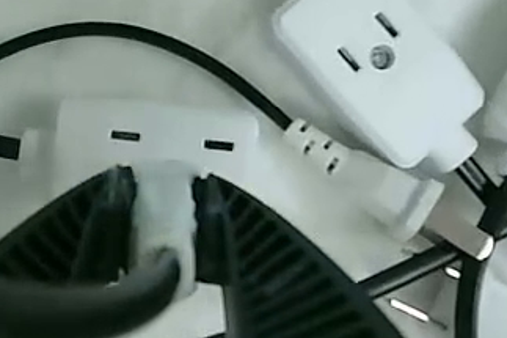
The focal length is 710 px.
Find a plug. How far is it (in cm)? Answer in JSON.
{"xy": [396, 84], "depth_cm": 16.3}
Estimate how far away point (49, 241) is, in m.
0.113
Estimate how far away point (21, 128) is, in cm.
18.0
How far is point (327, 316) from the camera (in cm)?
9.7
